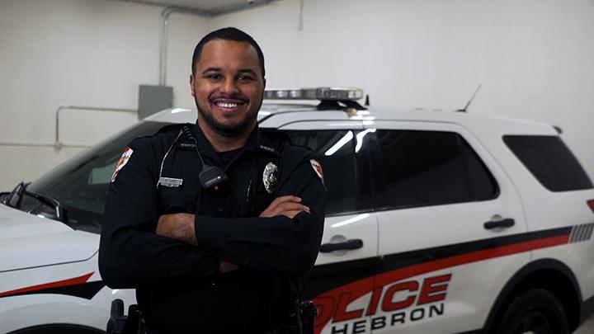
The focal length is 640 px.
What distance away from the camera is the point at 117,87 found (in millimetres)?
10438

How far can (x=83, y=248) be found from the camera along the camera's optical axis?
216cm

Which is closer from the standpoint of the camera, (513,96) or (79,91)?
(513,96)

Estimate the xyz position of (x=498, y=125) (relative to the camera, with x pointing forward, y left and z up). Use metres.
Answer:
(3.44, -1.08, 0.22)

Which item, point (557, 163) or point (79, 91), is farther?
point (79, 91)

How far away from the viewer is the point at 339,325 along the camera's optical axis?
2.66 meters

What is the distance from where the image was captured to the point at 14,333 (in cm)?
198

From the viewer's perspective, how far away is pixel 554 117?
5.56m

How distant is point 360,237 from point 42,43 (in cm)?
841

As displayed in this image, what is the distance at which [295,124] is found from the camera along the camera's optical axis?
2.80m

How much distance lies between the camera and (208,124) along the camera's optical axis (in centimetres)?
175

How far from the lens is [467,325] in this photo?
3072mm

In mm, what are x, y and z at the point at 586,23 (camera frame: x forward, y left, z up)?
(5316, -2389, 1186)

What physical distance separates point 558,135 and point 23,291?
2.98 m

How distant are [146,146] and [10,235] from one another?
0.79m

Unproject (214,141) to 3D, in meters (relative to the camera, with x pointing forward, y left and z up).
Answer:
(1.77, 0.23, 0.07)

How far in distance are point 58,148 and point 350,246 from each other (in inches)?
326

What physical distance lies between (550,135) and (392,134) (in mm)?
1202

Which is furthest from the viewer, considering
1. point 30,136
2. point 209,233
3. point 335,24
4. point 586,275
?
point 30,136

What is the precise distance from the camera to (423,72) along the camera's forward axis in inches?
268

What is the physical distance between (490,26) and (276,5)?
12.4 ft

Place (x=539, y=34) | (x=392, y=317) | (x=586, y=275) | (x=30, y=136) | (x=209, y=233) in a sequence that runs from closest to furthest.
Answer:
(x=209, y=233), (x=392, y=317), (x=586, y=275), (x=539, y=34), (x=30, y=136)

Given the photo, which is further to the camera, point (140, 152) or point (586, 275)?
point (586, 275)
